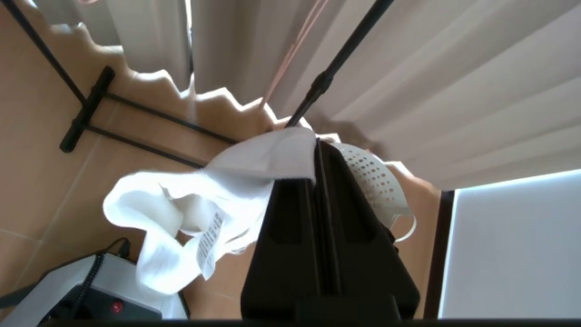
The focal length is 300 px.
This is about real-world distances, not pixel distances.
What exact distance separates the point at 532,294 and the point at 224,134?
1.347 metres

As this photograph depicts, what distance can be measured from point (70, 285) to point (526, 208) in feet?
5.329

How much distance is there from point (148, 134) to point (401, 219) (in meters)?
1.124

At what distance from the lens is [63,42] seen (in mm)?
1266

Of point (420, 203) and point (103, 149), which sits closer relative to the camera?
point (103, 149)

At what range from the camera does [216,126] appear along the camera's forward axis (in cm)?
136.4

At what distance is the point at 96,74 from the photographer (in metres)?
1.268

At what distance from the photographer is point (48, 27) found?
1264 millimetres

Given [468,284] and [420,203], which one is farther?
[420,203]

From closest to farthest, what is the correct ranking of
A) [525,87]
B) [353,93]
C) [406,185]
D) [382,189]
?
[525,87] < [353,93] < [382,189] < [406,185]

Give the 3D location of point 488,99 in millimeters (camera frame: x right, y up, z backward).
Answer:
(587, 195, -854)

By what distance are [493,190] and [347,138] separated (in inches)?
27.59

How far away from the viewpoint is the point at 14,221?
1.058 m

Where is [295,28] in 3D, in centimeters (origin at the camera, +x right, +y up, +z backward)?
(2.0, 41.1, -87.7)

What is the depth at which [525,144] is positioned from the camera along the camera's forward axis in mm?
995

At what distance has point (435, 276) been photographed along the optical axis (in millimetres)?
1462

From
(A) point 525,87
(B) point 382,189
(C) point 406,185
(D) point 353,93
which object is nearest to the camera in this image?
(A) point 525,87

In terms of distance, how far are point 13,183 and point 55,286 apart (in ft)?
1.664

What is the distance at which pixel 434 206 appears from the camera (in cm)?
159.9

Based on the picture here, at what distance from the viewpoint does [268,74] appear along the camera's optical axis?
1.149 meters

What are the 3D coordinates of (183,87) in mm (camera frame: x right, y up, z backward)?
(-468, 349, -1309)

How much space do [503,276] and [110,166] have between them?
1636 mm
